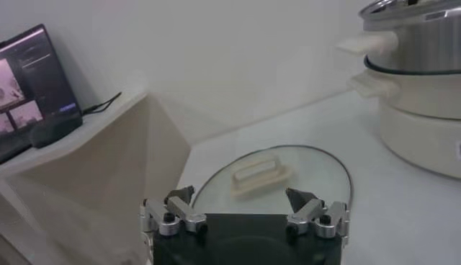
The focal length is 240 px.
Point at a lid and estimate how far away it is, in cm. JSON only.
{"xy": [243, 189], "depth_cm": 38.7}
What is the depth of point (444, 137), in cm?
27.7
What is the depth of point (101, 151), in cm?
74.0
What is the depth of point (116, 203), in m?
0.817
